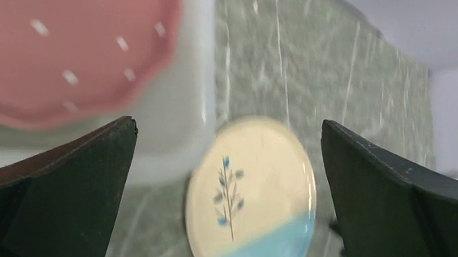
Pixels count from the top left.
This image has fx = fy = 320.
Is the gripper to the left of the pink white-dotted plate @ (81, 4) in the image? No.
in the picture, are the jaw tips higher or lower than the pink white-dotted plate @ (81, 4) Lower.
